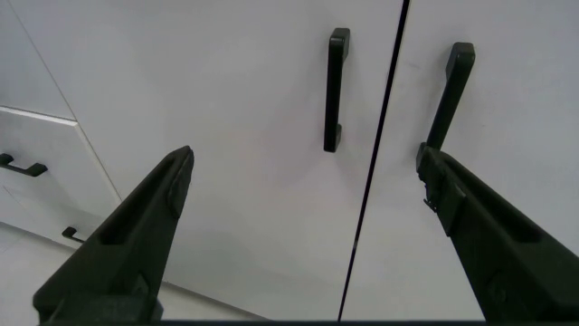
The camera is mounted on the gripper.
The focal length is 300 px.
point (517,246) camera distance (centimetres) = 7.3
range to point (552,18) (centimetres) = 17.4
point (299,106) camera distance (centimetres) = 26.5
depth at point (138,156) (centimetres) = 39.7
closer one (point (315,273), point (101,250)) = point (101,250)
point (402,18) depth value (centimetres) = 19.9
